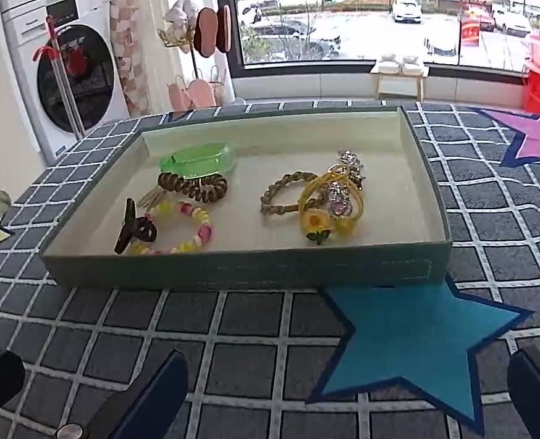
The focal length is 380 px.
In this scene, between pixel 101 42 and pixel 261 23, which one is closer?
pixel 101 42

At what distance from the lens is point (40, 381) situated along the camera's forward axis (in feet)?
0.67

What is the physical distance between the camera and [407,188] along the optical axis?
0.30 meters

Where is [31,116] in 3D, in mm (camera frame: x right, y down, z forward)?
(-983, -418, 1273)

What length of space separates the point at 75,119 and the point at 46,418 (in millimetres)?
1280

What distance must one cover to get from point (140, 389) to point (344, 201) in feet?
0.71

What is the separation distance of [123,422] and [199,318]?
0.512 ft

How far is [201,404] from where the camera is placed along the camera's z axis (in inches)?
7.09

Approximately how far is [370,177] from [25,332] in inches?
12.24

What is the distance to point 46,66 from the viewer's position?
127.9 centimetres

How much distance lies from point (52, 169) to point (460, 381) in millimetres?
517

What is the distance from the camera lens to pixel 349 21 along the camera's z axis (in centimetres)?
180.9

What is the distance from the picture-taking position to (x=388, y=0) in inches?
65.91

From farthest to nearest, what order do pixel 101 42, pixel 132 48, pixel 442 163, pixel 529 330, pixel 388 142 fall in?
1. pixel 132 48
2. pixel 101 42
3. pixel 388 142
4. pixel 442 163
5. pixel 529 330

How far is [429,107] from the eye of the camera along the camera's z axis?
42.3 cm

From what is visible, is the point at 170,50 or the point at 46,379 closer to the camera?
the point at 46,379

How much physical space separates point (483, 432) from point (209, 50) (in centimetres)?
181.4

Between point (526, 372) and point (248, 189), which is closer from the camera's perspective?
point (526, 372)

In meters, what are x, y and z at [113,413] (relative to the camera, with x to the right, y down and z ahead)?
(-0.039, 0.043, 0.075)

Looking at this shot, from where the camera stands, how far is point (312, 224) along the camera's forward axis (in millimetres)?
263

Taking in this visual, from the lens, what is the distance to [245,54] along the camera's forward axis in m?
2.07

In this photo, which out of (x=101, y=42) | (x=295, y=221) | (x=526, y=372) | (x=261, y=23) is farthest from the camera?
(x=261, y=23)

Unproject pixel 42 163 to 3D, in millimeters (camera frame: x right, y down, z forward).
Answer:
(-969, -242, 1385)
